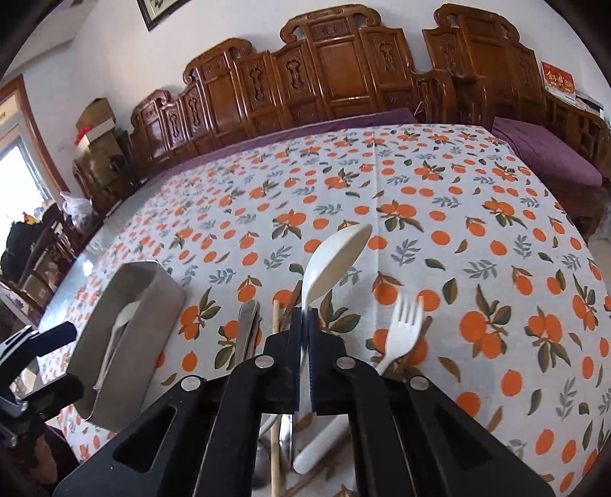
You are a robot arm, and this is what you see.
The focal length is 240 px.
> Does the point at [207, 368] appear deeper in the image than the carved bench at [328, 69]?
No
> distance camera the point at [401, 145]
Roughly 0.386 m
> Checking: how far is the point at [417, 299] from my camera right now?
Roughly 0.178 m
